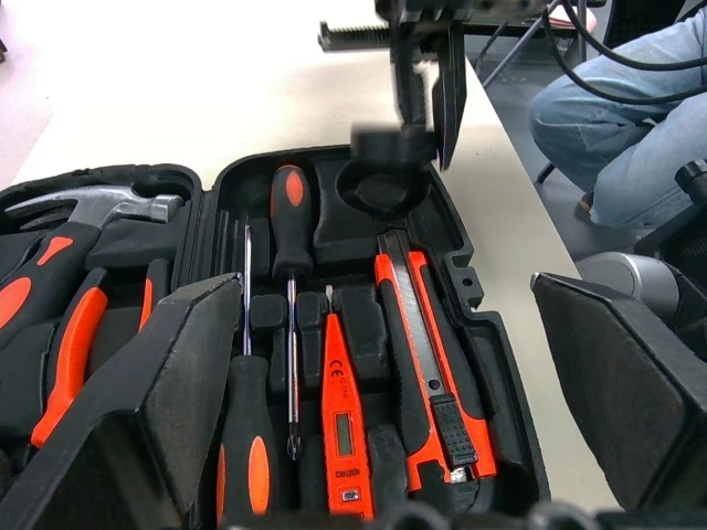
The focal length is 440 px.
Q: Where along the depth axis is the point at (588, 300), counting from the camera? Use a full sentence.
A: Seen from the camera, the point at (588, 300) lies at a depth of 8.0 centimeters.
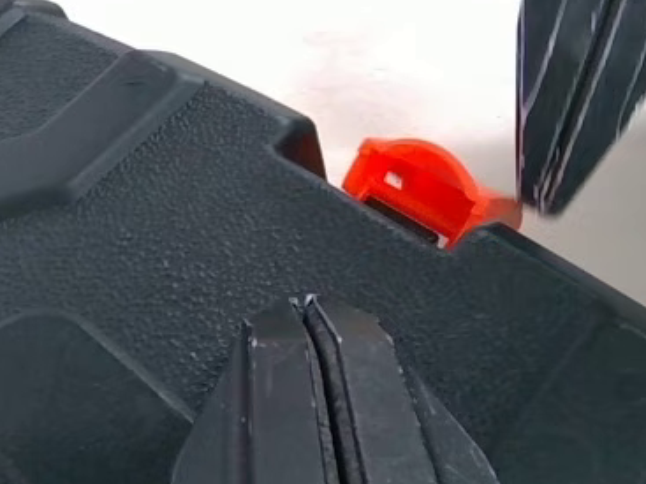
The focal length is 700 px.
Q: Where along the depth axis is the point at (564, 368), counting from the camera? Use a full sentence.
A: Seen from the camera, the point at (564, 368) lies at a depth of 9.7 centimeters.
